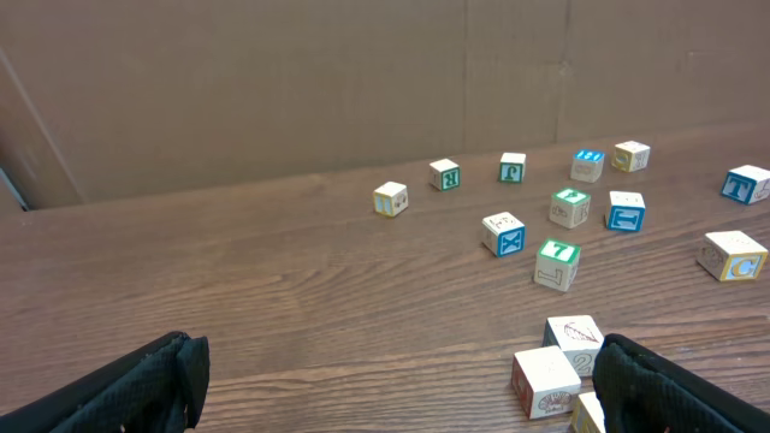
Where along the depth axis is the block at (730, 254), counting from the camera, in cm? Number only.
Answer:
31.5
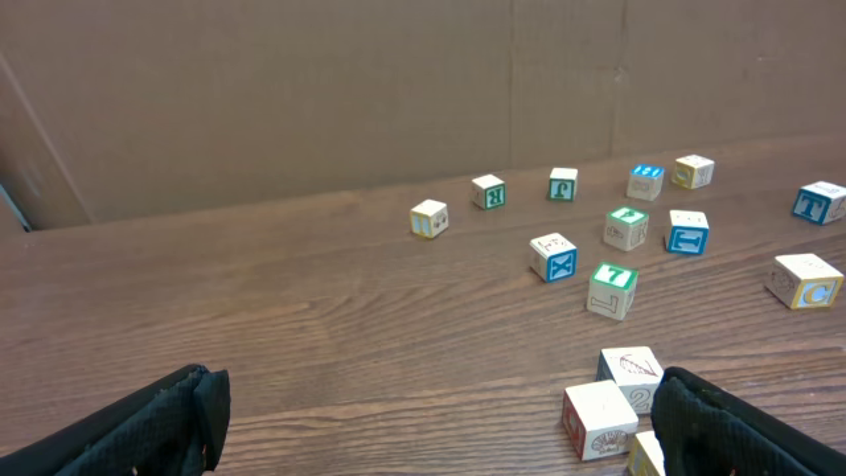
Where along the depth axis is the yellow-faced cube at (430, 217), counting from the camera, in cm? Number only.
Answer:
46.2
